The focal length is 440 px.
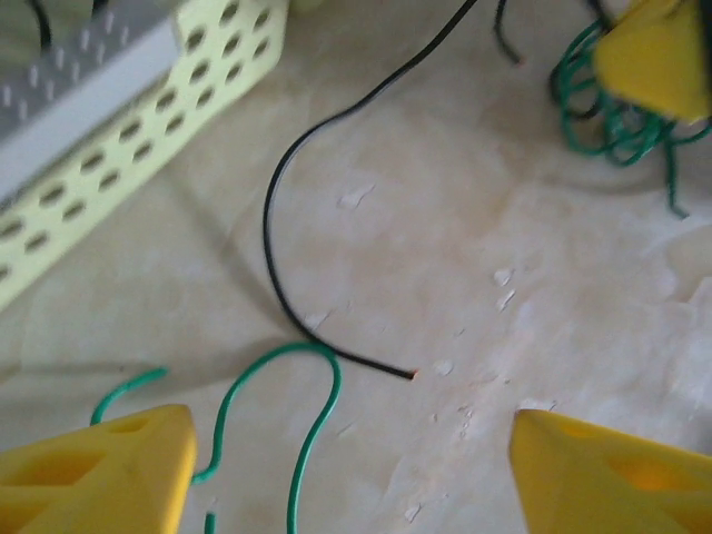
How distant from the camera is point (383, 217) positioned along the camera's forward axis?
183mm

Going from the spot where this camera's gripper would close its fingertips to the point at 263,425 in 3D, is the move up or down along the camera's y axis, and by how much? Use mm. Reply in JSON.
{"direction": "down", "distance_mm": 22}

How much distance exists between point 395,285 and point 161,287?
90 millimetres

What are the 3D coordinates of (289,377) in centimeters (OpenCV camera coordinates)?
(-2.2, 4.0, 16.5)

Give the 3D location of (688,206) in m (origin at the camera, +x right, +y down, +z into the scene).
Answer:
(0.166, -0.031, 0.211)

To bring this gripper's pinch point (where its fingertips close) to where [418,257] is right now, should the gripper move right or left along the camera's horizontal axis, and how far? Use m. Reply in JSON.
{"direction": "right", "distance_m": 0.028}

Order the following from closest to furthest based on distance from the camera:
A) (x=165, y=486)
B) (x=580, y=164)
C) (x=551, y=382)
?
(x=165, y=486), (x=551, y=382), (x=580, y=164)

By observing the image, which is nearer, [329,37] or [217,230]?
[217,230]

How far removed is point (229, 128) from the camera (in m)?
0.179

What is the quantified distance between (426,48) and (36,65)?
16.4 cm

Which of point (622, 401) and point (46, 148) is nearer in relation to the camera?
point (46, 148)

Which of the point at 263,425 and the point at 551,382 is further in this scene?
the point at 551,382

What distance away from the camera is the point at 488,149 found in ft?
0.650

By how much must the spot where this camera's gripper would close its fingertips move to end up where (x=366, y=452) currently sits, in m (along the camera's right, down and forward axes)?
(0.006, 0.034, 0.071)

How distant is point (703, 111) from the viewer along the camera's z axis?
119mm

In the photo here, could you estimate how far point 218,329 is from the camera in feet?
0.537

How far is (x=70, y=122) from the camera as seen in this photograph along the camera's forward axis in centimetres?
9.2

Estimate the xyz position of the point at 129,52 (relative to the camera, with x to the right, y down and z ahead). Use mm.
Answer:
(-46, -46, 91)

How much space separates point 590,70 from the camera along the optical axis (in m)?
0.215

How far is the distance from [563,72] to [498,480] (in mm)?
188

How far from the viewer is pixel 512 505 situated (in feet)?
0.557

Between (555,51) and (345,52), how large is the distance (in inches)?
4.21

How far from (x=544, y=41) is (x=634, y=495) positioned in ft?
0.724

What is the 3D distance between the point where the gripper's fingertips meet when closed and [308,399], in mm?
74

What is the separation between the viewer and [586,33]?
21.7 cm

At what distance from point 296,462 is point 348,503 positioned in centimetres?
2.5

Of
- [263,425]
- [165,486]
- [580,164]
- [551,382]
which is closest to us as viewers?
[165,486]
